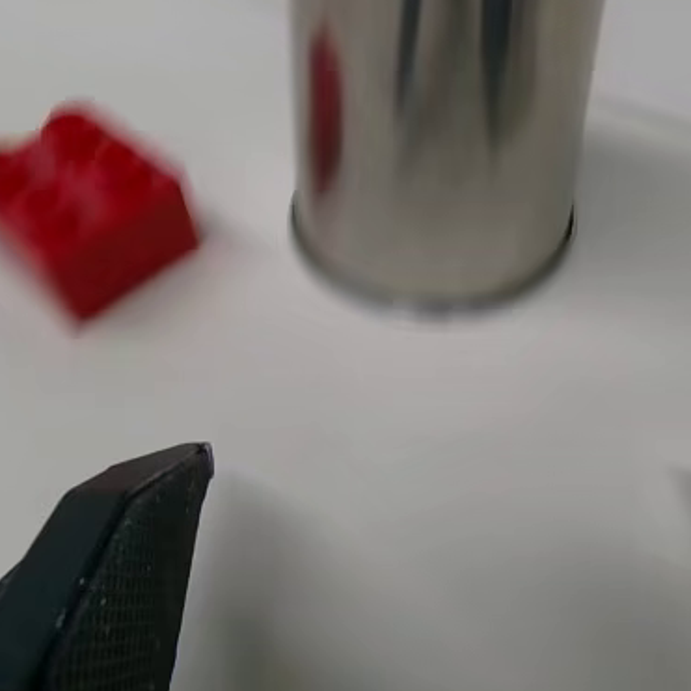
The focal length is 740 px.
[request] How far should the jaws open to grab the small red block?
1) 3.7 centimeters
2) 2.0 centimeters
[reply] 1
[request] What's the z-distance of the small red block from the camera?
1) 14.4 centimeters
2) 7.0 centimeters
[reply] 1
